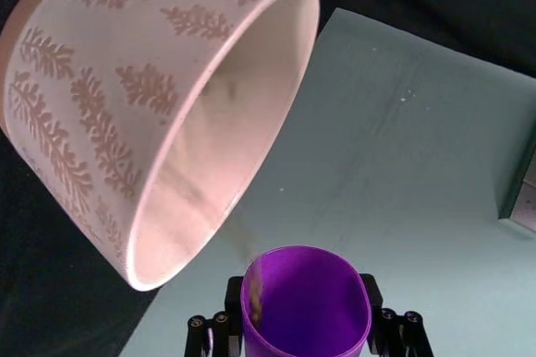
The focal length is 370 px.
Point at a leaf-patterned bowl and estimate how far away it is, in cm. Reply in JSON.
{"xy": [120, 109], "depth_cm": 9.4}
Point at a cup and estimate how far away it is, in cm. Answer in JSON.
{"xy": [304, 307], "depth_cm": 16.4}
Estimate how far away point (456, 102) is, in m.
0.830
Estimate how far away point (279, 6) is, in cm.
15.2
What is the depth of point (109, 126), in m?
0.095
